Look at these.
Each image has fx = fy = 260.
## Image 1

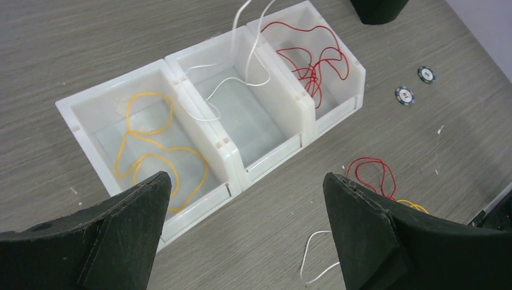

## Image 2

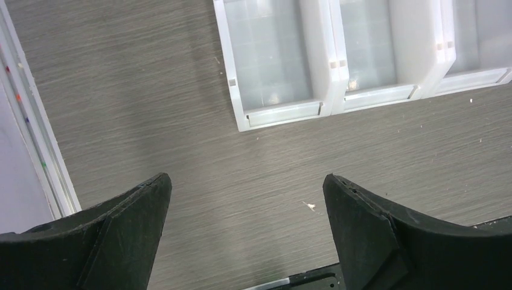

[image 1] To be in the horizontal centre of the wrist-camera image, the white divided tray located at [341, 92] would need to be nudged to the left.
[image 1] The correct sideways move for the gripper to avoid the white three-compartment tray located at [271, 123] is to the left.
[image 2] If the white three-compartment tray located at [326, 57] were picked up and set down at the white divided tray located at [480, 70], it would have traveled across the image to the right.
